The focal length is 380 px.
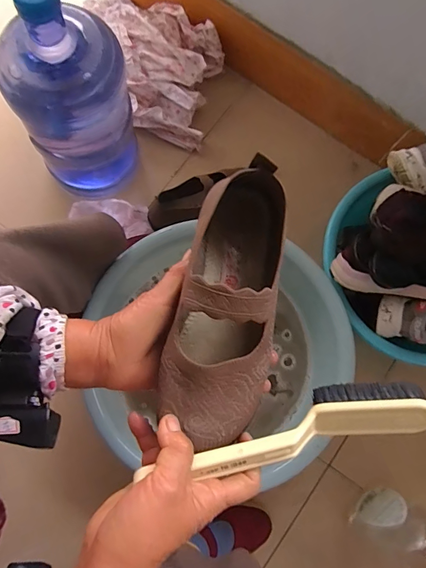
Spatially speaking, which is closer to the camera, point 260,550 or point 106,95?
point 106,95

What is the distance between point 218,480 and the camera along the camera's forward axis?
0.940ft

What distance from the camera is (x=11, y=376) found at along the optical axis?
10.90 inches

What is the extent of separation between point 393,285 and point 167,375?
446 mm

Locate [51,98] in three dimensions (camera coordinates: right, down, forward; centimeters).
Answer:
(-23.2, -26.2, 55.9)

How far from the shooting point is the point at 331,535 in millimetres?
737

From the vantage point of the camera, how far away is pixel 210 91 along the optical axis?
91.0cm

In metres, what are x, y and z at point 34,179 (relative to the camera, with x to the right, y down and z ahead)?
(-0.514, -0.294, 1.097)

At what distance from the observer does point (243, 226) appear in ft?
1.185

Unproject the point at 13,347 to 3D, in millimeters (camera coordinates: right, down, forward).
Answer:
(-149, 48, 273)

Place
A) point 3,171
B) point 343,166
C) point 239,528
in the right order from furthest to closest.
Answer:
point 3,171
point 343,166
point 239,528

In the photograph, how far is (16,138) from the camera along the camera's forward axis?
3.311ft

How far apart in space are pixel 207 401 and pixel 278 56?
2.791 ft

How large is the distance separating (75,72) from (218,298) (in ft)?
1.533

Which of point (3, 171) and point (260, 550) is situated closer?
point (260, 550)

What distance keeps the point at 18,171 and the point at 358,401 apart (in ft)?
3.579

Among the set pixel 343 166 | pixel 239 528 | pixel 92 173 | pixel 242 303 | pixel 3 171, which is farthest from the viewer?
pixel 3 171

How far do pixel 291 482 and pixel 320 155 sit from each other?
718 mm

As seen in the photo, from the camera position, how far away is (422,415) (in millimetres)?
298

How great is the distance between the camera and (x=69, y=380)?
302mm

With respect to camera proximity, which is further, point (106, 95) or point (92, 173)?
point (92, 173)

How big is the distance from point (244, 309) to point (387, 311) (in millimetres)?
460

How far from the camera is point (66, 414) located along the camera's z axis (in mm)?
709
